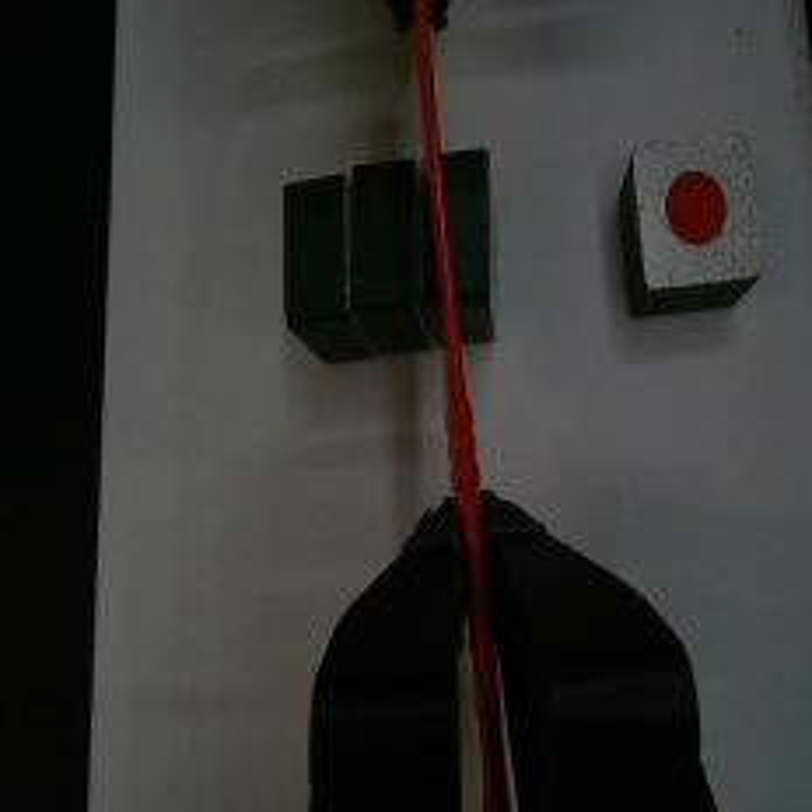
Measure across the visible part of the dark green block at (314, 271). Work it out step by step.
True size: about 1.9 cm
Edge pixels: (284, 276), (347, 267)
Apparent size = sqrt((347 - 284)^2 + (276 - 267)^2) = 64 px
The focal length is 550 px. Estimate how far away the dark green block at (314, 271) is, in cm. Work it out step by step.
Depth = focal length * true size / apparent size = 550 * 1.9 / 64 = 16.3 cm
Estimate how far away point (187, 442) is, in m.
0.203
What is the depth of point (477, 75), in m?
0.203
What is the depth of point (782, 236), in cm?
18.3
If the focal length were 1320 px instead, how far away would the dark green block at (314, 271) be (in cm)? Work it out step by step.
Depth = focal length * true size / apparent size = 1320 * 1.9 / 64 = 39.2 cm
